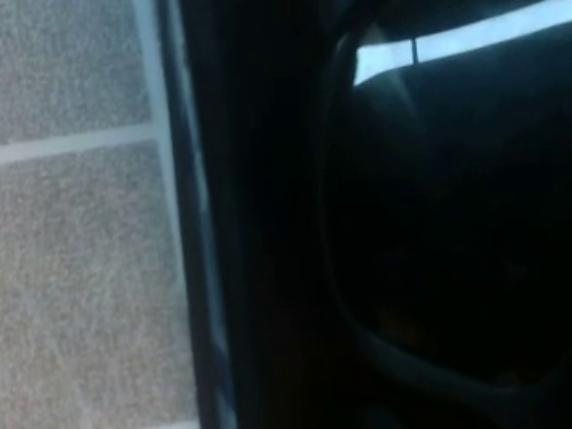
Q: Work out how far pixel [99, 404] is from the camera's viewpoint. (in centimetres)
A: ~16.8 centimetres.
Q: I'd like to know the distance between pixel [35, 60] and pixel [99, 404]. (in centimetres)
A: ~6.1 centimetres.
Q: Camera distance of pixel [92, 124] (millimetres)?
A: ~167 millimetres.
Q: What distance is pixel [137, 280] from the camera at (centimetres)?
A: ~17.0 centimetres.
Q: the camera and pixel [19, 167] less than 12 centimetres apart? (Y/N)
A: N.
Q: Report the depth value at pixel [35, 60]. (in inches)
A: ~6.5 inches.
